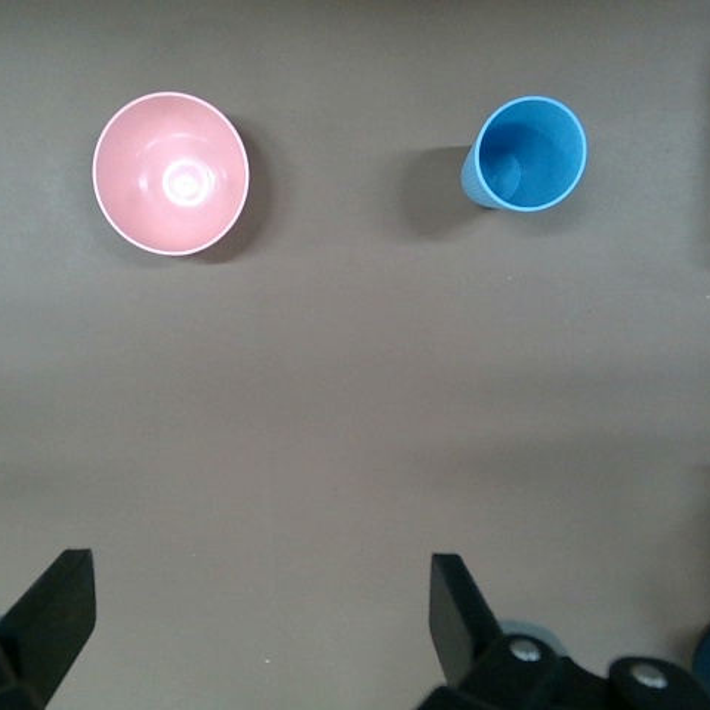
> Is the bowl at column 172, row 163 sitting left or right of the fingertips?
Left.
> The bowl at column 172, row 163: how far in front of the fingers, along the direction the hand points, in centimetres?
38.9 centimetres.
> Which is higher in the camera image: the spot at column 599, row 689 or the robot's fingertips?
The robot's fingertips.
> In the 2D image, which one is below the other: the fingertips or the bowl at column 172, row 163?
The fingertips.
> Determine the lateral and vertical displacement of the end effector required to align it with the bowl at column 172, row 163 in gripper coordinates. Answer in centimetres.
10.8 centimetres left; 19.5 centimetres up.
